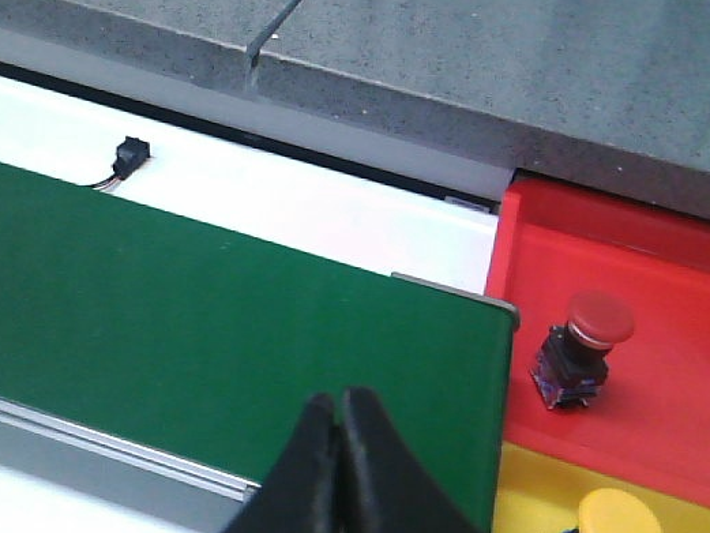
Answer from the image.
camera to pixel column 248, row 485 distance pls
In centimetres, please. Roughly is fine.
30 centimetres
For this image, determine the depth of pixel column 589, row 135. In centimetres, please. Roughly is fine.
50 centimetres
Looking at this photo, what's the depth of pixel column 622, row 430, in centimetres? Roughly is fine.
43 centimetres
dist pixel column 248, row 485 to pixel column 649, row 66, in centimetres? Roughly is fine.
51 centimetres
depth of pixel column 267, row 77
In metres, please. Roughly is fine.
0.53 metres
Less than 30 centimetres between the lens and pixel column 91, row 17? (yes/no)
No
